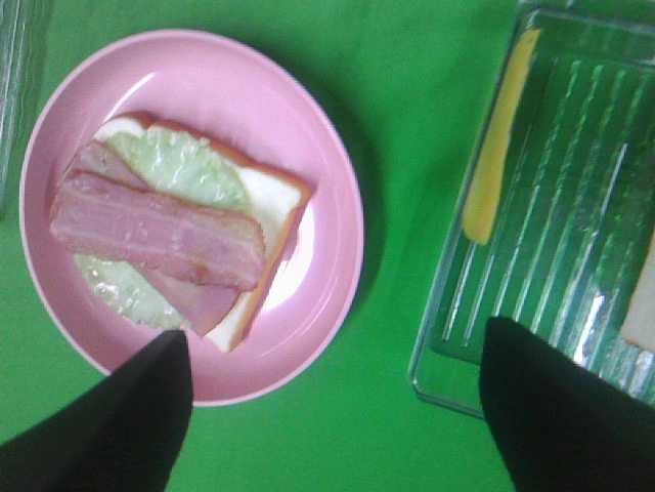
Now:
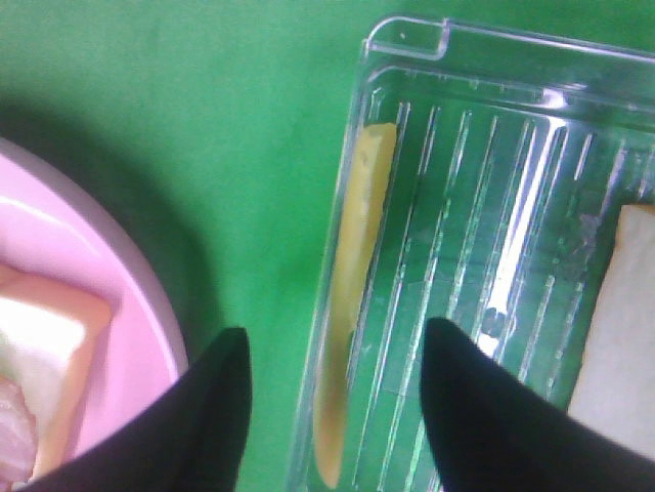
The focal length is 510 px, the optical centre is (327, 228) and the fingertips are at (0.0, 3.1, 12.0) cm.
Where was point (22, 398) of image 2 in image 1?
[260, 232]
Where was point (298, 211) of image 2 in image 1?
[446, 132]
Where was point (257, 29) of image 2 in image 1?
[437, 1]
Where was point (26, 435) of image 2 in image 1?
[258, 258]
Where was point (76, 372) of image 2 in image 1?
[286, 228]
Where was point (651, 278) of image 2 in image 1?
out of view
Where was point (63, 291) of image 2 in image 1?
[282, 174]
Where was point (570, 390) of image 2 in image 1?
[636, 278]
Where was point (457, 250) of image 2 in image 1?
[560, 164]
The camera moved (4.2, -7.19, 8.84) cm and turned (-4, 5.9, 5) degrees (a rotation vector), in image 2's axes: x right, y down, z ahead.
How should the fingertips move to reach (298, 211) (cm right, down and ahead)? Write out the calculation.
Match in image 1: (446, 132)
Lens distortion: small
With the camera's turn undone = (446, 132) rotated by (4, -5.9, -5) degrees = (383, 89)
Shift in y = 89 - 211 = -122 px
Pixels from centre = 89 - 228 = -139 px
Depth = (focal length * move down - pixels from centre * move ahead) / shift = (510 * (-7.19) - (-139) * 8.84) / (-122) = (-3666.9 - (-1228.76)) / (-122) = -2438.14 / (-122) = 20.0 cm
Right of the camera = (x - centre x) * depth / focal length = (298 - 327) * 20.0 / 510 = -1.1 cm
Down from the camera = (y - centre y) * depth / focal length = (211 - 228) * 20.0 / 510 = -0.7 cm
Offset = (right, down, depth) - fingertips = (-1.1, -0.7, 20.0) - (0.0, 3.1, 12.0) = (-1.1, -3.8, 8.0) cm
Between the fingers? no
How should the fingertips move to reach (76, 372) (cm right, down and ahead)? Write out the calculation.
Match in image 1: (286, 228)
Lens distortion: small
With the camera's turn undone = (286, 228) rotated by (4, -5.9, -5) degrees = (231, 198)
Shift in y = 198 - 372 = -174 px
Pixels from centre = 198 - 228 = -30 px
Depth = (focal length * move down - pixels from centre * move ahead) / shift = (510 * (-7.19) - (-30) * 8.84) / (-174) = (-3666.9 - (-265.2)) / (-174) = -3401.7 / (-174) = 19.6 cm
Right of the camera = (x - centre x) * depth / focal length = (76 - 327) * 19.6 / 510 = -9.6 cm
Down from the camera = (y - centre y) * depth / focal length = (372 - 228) * 19.6 / 510 = 5.5 cm
Offset = (right, down, depth) - fingertips = (-9.6, 5.5, 19.6) - (0.0, 3.1, 12.0) = (-9.6, 2.4, 7.6) cm
Between the fingers? no
